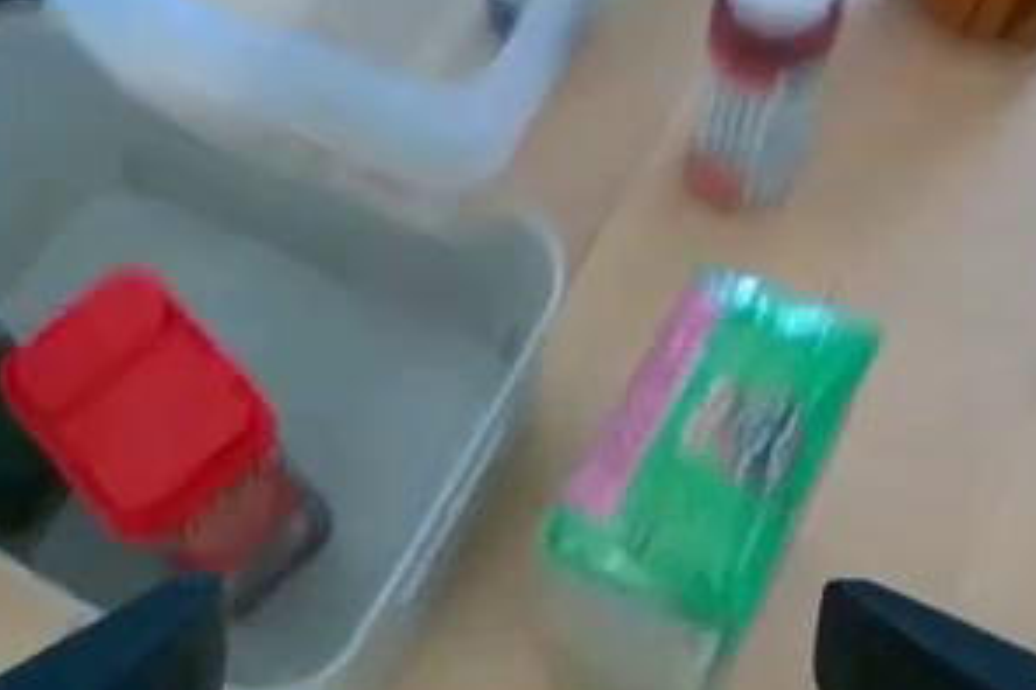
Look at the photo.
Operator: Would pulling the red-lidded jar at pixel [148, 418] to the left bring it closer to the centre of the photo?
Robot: no
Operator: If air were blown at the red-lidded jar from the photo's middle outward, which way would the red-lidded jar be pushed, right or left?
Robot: left
